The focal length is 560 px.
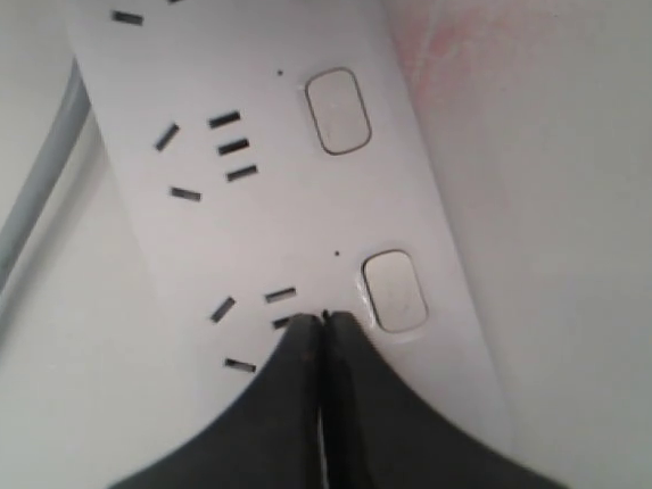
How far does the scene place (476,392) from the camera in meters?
0.12

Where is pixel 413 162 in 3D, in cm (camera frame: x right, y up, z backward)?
(1.8, 1.7, -11.4)

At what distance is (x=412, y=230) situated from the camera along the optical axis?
11.6 centimetres

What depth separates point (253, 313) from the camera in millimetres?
121

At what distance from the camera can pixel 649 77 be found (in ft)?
0.42

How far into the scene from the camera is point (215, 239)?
0.393 ft

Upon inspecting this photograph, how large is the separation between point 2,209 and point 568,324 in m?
0.15

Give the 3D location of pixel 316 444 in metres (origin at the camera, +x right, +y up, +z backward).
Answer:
(-0.001, -0.025, -0.070)

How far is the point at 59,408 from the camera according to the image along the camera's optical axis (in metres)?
0.16

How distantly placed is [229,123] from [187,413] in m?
0.08

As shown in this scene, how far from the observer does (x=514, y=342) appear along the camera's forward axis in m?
0.14

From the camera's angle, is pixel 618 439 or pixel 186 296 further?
pixel 618 439

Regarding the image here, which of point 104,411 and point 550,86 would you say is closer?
point 550,86

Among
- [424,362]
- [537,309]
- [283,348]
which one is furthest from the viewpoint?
[537,309]

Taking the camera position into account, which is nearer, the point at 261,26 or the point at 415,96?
the point at 261,26

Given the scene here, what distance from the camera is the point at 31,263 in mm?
154

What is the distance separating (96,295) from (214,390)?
50mm

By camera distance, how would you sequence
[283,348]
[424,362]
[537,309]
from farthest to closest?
[537,309], [424,362], [283,348]

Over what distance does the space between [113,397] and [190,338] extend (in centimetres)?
4.9

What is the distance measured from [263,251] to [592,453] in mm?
98

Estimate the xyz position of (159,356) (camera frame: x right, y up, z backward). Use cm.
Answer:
(-4.5, -3.0, -15.3)

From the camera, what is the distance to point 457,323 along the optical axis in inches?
4.62

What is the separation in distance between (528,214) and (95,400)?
126 mm
